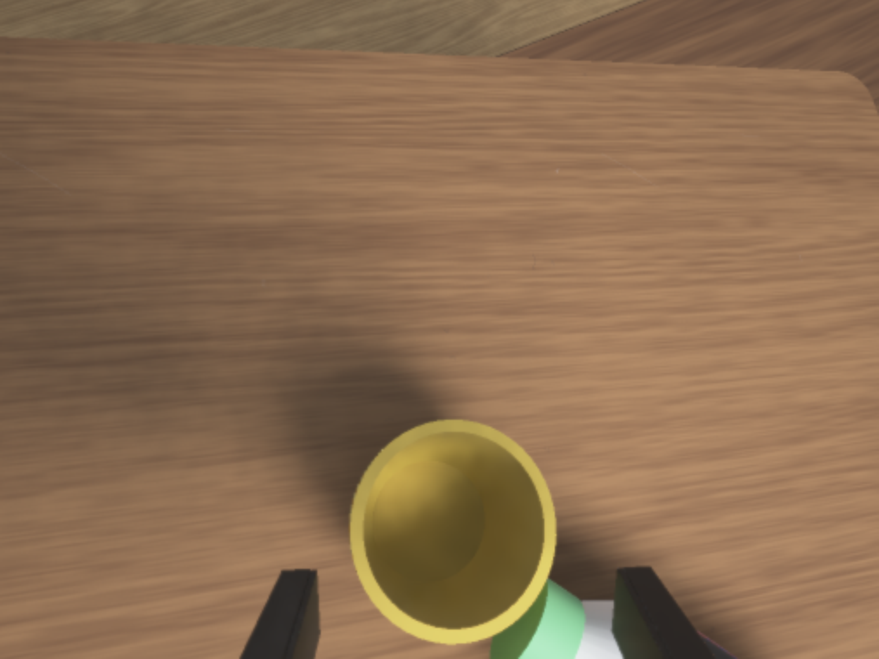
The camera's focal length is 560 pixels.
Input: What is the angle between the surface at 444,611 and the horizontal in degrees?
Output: 84
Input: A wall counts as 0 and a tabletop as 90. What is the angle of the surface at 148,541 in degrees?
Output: 90
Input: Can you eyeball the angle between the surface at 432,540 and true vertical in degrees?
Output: 90
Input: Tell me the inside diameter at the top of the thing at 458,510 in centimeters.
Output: 5.2
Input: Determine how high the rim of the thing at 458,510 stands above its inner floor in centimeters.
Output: 4.1
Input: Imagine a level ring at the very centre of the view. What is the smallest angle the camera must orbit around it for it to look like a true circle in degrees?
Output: 20
